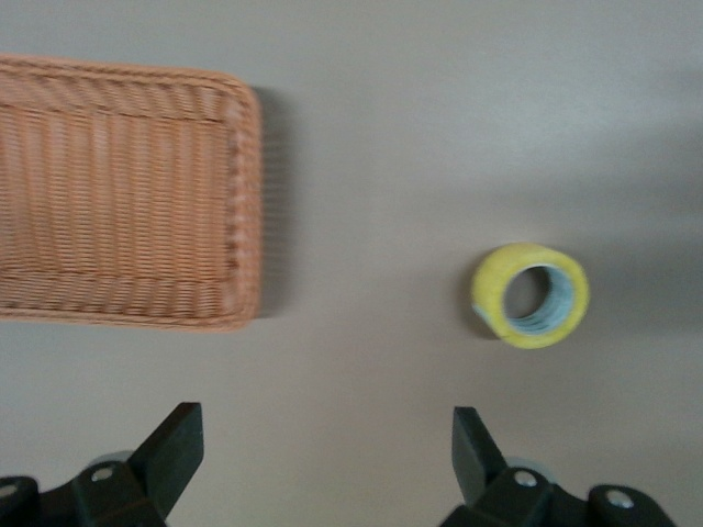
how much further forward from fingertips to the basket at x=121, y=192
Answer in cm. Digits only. 29.6
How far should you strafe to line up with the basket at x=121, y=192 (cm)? left by 23.9
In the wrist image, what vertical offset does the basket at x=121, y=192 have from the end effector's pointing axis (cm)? up by 11.7
